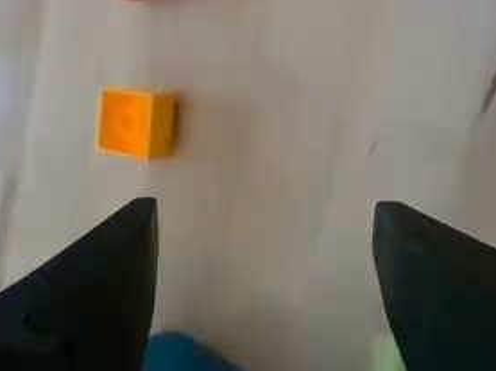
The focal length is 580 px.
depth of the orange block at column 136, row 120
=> approximately 27.6 centimetres
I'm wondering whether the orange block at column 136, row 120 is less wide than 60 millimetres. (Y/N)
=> Y
